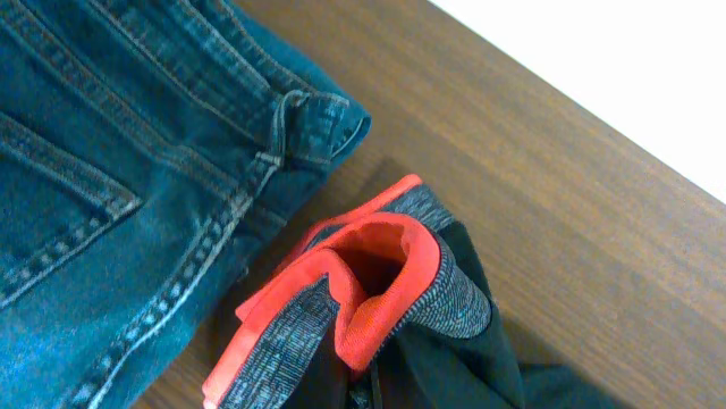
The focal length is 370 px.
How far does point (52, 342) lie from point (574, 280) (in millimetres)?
326

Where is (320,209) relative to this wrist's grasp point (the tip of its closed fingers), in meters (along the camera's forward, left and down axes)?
(0.166, 0.030, -0.031)

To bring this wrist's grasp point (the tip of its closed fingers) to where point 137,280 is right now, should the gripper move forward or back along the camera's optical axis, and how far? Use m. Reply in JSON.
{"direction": "forward", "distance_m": 0.057}

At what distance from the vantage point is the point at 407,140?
30.7cm

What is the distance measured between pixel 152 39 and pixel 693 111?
444 mm

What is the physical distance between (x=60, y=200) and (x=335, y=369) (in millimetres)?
164

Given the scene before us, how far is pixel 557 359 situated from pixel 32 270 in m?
0.31

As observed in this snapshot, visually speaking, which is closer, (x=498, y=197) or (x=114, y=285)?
(x=114, y=285)

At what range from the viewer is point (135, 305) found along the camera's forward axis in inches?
5.90

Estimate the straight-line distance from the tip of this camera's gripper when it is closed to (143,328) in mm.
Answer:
109

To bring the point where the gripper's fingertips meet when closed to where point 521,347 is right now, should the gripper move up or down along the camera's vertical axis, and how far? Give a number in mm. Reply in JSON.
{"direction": "down", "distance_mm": 66}

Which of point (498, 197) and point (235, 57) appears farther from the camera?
point (498, 197)

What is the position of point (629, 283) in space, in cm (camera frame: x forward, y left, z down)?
(30.8, -22.3, 6.5)

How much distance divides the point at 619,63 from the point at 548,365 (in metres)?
0.28

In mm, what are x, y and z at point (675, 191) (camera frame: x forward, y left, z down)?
(371, -317, -15)

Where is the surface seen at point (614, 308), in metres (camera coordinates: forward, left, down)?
(0.293, -0.201, 0.082)

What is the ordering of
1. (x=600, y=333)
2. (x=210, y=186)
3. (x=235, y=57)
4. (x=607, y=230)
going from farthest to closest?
1. (x=607, y=230)
2. (x=600, y=333)
3. (x=235, y=57)
4. (x=210, y=186)

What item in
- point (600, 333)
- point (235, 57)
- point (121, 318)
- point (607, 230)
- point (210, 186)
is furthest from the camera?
point (607, 230)

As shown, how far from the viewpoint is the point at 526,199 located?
0.32 meters

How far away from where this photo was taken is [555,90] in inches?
15.19

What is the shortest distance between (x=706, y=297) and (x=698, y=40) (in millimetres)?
220

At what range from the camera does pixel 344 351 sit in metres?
0.07

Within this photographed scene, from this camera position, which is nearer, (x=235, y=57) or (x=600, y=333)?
(x=235, y=57)

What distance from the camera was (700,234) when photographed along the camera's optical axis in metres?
0.35

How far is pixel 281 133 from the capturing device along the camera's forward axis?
21.3cm

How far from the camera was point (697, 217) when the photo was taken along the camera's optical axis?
0.36 metres

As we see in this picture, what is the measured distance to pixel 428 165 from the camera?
0.30 m
